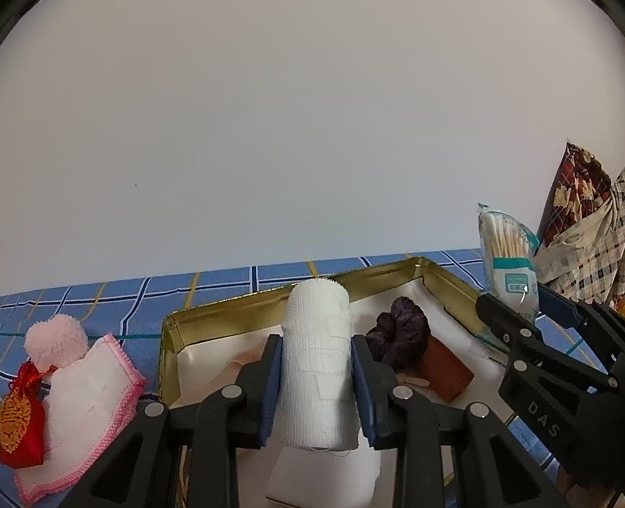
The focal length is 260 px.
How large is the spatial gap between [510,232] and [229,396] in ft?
0.492

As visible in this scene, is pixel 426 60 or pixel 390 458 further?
pixel 426 60

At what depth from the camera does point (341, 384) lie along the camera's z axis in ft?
0.307

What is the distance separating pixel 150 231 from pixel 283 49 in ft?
0.915

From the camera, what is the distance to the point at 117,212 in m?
0.277

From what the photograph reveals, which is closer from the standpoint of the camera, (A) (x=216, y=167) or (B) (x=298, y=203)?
(A) (x=216, y=167)

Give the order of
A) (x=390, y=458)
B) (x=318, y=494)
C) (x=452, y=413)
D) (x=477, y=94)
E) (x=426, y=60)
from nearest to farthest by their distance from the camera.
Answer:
1. (x=452, y=413)
2. (x=318, y=494)
3. (x=390, y=458)
4. (x=426, y=60)
5. (x=477, y=94)

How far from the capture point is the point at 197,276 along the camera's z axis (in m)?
0.334

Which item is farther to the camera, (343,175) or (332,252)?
(332,252)

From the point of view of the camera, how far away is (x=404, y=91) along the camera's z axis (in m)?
0.287

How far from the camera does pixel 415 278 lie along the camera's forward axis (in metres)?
0.281

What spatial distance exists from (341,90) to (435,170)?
0.609ft

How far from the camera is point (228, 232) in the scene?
1.096ft

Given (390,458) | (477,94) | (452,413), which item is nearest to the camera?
(452,413)

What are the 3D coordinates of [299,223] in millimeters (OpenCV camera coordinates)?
(-17, -41, 353)

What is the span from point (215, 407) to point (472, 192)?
482mm

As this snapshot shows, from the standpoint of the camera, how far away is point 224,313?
209mm

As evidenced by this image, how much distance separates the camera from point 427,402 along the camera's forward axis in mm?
68

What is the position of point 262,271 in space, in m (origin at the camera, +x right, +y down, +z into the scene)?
(-0.067, 0.024, 0.352)

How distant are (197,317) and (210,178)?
17.5 cm

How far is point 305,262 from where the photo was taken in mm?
381

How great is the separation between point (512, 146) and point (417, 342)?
0.450 meters

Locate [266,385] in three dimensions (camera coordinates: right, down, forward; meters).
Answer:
(-0.016, 0.043, 0.079)
